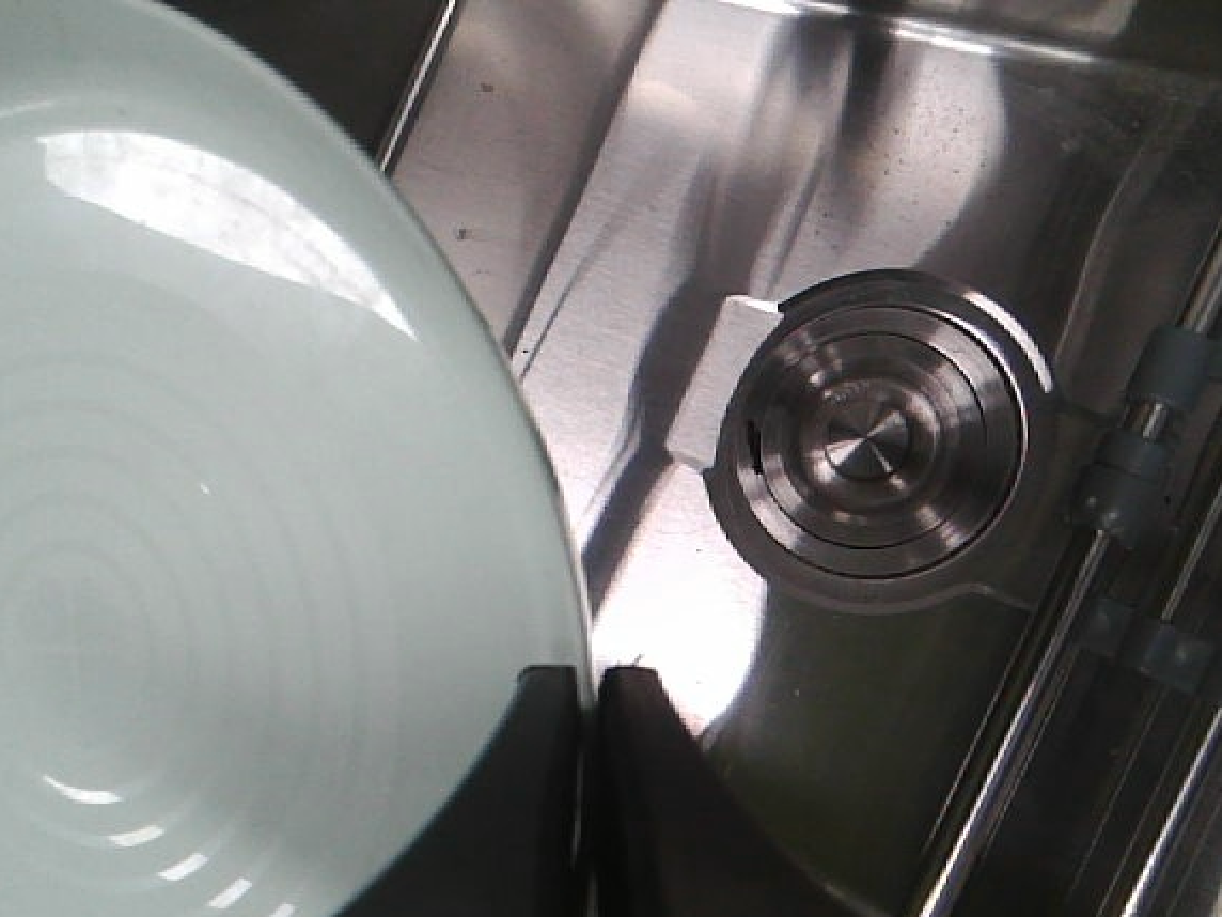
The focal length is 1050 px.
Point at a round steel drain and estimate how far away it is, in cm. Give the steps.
Location: (872, 447)
Endpoints: (830, 575), (925, 276)
Apparent size = √((925 - 830)² + (575 - 276)²) = 314 px
Physical size ≈ 12.3 cm
Distance from the camera = focal length × physical size / apparent size = 1050 × 12.3 / 314 = 41.1 cm
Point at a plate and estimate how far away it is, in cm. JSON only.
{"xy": [240, 554], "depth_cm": 14.9}
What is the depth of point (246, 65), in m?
0.123
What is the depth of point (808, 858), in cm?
38.3
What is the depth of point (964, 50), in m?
0.407
